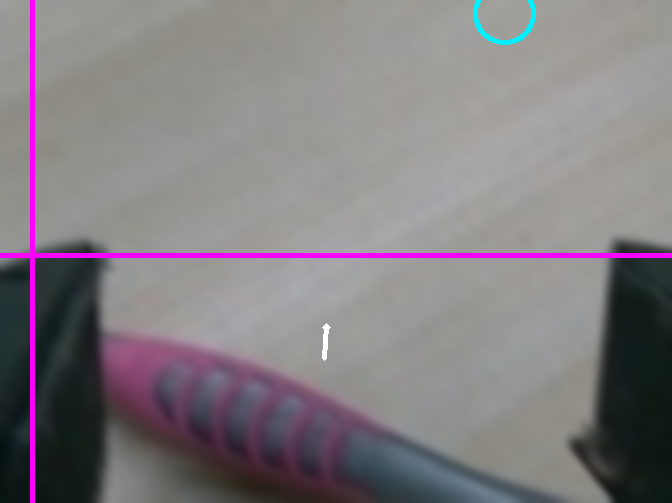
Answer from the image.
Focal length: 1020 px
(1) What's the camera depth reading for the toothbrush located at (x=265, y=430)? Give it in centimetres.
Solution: 12.9
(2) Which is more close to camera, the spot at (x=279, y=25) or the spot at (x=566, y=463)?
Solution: spot at (x=566, y=463)
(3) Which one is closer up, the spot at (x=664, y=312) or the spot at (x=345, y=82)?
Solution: spot at (x=664, y=312)
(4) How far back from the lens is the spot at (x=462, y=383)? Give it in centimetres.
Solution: 14.6
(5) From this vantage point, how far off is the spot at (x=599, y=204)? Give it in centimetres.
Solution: 16.1
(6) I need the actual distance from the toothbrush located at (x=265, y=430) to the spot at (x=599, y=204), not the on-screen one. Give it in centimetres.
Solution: 6.6
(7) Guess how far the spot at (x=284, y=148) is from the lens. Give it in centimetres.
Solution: 15.9
